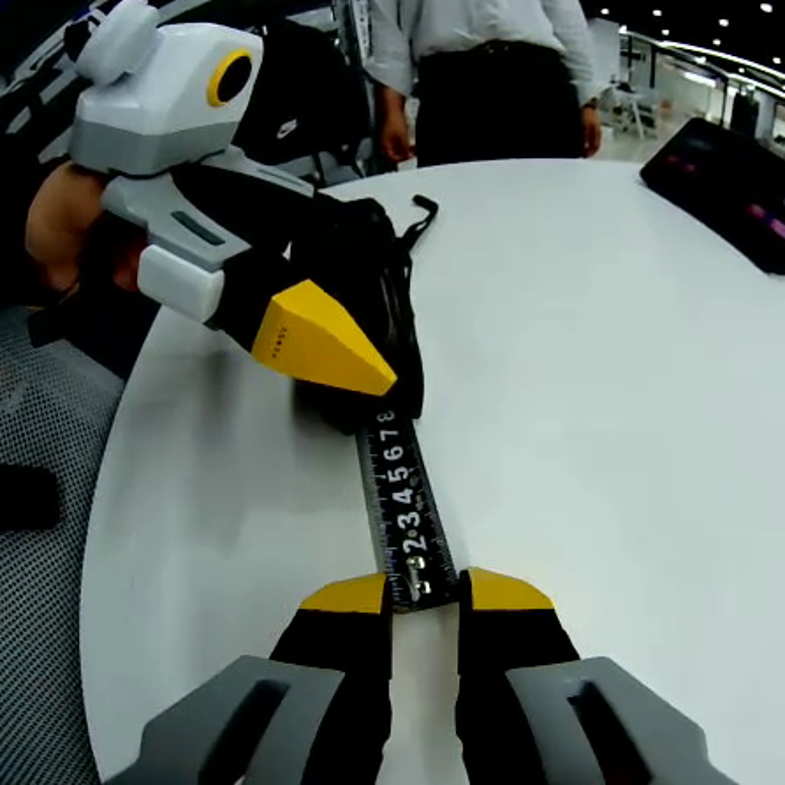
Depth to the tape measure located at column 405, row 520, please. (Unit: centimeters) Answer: The camera is 11.7cm from the tape measure located at column 405, row 520.
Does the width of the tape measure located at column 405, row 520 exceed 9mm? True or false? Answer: True.
